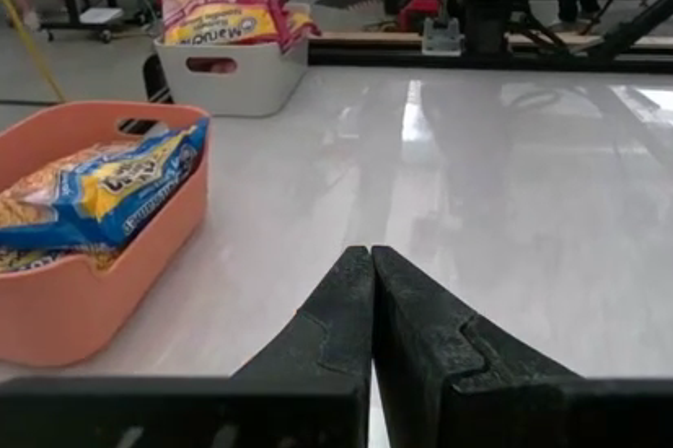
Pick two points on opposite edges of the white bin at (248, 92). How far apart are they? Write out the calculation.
Physical size ≈ 15.1 cm
Edge pixels: (167, 79), (301, 76)
Apparent size = √((301 − 167)² + (79 − 76)²) = 134 px
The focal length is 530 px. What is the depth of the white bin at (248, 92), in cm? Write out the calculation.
Depth = focal length × physical size ÷ apparent size = 530 × 15.1 ÷ 134 = 59.7 cm
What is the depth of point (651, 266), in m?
0.338
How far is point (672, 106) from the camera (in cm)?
54.9
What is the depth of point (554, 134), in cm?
50.7
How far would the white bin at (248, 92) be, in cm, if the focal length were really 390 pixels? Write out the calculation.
Depth = focal length × physical size ÷ apparent size = 390 × 15.1 ÷ 134 = 43.9 cm
